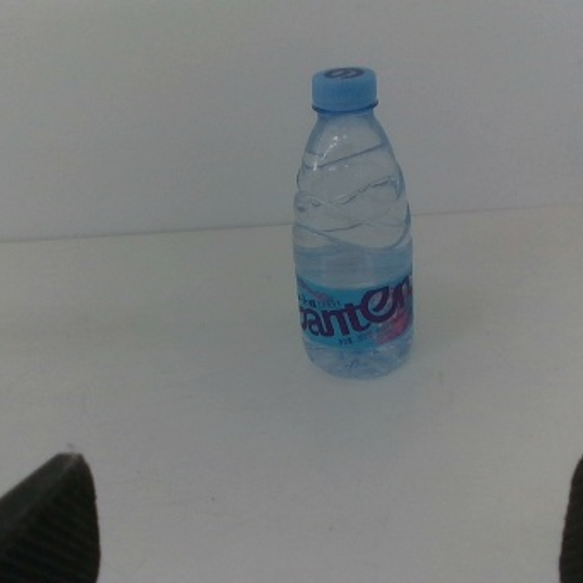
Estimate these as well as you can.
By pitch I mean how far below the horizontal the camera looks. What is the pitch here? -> 28 degrees
